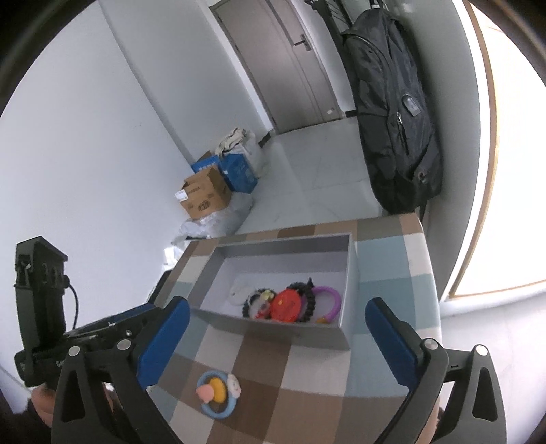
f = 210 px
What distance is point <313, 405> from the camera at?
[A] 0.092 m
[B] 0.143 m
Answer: B
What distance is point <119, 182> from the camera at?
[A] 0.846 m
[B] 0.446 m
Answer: A
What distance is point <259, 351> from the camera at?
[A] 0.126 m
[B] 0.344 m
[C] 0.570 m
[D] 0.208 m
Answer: D
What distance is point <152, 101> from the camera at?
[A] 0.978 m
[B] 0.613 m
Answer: A
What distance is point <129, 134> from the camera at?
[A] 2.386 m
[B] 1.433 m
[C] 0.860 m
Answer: C
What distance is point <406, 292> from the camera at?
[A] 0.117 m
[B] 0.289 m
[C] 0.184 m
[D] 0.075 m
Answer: C
